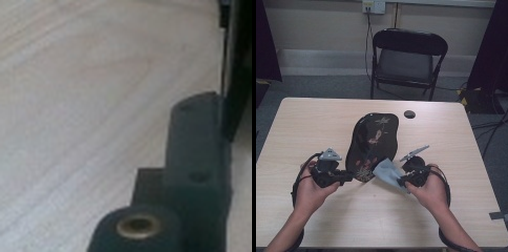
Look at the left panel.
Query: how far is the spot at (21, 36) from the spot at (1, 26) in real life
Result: 8 mm
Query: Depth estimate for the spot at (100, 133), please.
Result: 184 mm
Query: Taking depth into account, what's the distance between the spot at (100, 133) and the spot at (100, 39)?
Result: 37 mm
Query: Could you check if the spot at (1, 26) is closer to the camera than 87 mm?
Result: no
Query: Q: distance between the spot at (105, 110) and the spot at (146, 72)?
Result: 21 mm
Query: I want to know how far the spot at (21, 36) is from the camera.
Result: 197 mm
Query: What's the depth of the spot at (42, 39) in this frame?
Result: 197 mm
